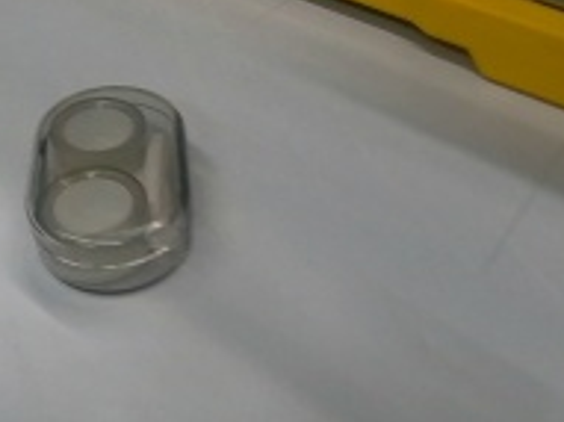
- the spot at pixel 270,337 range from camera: 15 centimeters
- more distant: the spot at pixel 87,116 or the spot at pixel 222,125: the spot at pixel 222,125
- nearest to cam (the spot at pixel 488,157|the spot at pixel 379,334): the spot at pixel 379,334
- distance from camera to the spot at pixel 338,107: 22 centimeters
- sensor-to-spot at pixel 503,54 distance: 23 centimeters
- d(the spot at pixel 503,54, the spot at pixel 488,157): 4 centimeters
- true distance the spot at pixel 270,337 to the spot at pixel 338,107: 9 centimeters
